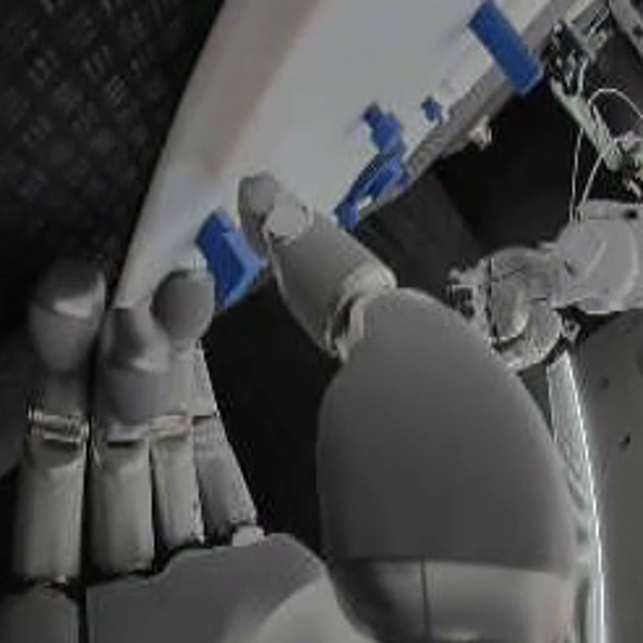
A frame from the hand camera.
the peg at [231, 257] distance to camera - 0.117 m
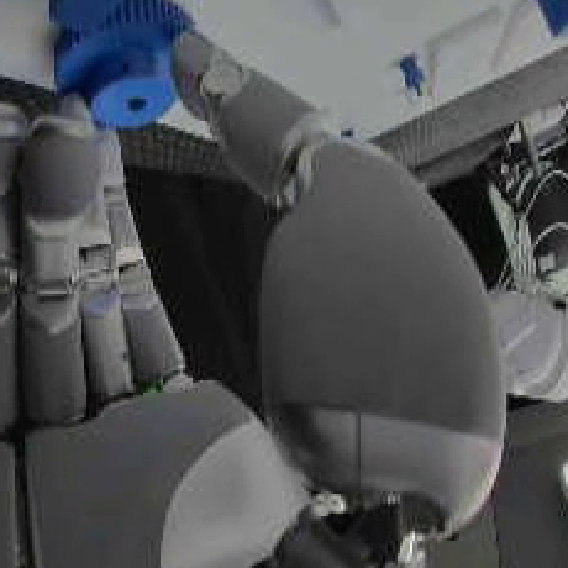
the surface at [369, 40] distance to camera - 0.161 m
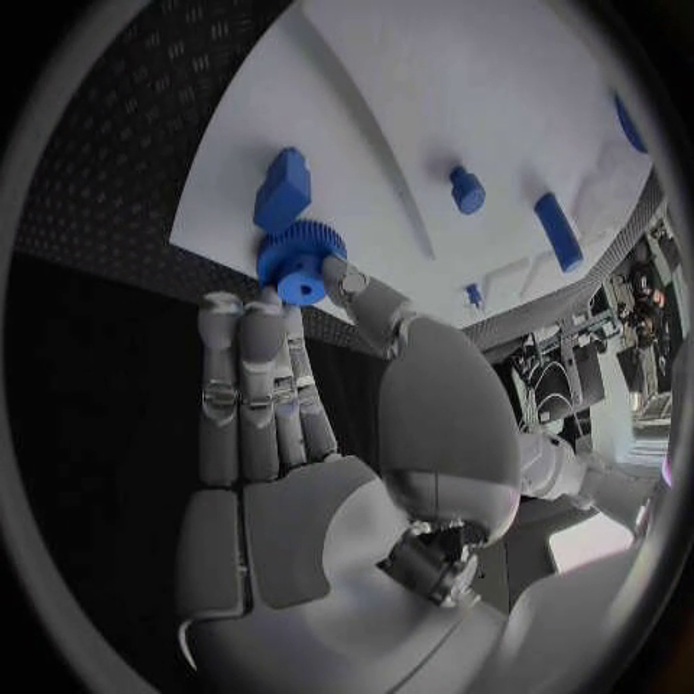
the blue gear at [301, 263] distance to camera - 0.103 m
